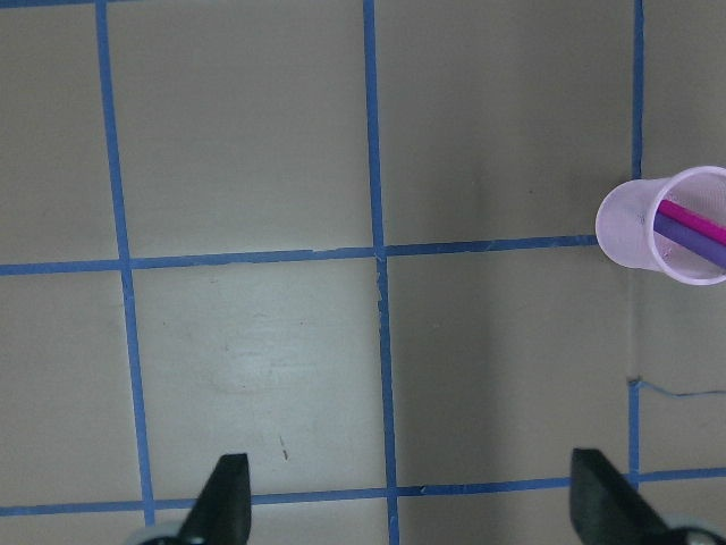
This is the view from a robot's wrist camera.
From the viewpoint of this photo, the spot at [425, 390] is 51 cm away.
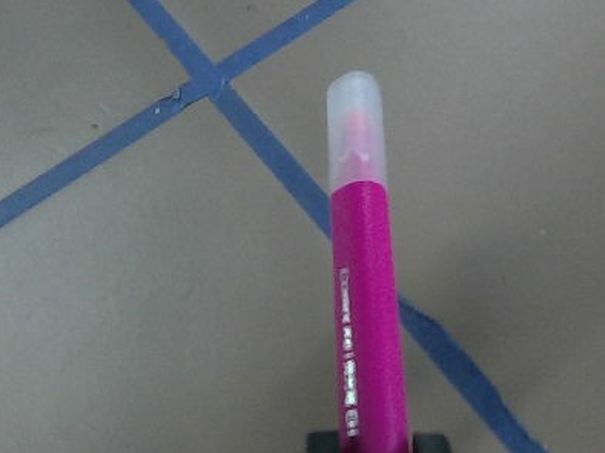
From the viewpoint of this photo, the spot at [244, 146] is 26 cm away.
